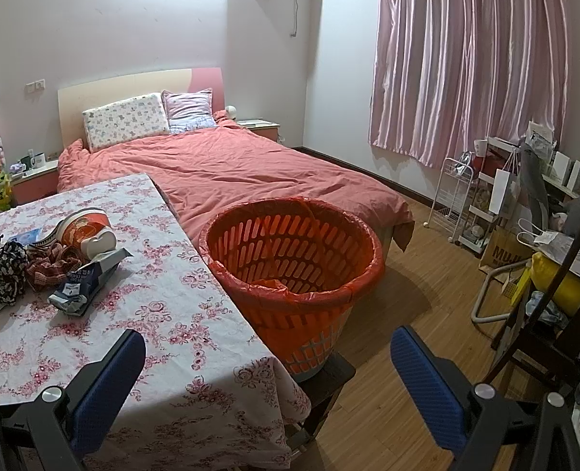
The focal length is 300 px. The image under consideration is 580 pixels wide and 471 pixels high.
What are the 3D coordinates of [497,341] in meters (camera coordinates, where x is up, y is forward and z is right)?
(-0.485, 1.094, 0.998)

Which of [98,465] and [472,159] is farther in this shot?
[472,159]

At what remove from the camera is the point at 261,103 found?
2927mm

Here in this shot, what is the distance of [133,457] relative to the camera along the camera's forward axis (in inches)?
7.49

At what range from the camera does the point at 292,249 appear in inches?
23.63

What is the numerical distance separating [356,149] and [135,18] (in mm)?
2490

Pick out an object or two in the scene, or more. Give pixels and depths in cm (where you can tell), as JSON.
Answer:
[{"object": "blue wrapper", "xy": [82, 289], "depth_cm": 26.1}, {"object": "orange basket", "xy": [294, 265], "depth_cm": 61.3}, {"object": "dark wooden chair", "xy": [577, 298]}, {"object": "bed", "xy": [250, 174], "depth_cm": 141.8}]

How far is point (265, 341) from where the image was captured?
1.227 feet

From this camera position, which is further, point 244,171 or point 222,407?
point 244,171

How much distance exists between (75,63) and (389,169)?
9.794 feet

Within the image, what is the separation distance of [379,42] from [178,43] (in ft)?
5.916

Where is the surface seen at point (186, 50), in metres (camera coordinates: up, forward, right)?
(1.678, 2.174, -0.896)

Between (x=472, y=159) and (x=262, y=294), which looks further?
(x=472, y=159)

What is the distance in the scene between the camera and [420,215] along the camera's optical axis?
2314mm

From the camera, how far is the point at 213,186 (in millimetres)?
1275

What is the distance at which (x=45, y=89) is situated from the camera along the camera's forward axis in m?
1.532

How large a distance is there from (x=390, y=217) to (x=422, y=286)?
19.92 inches

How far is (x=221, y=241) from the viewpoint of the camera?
485mm
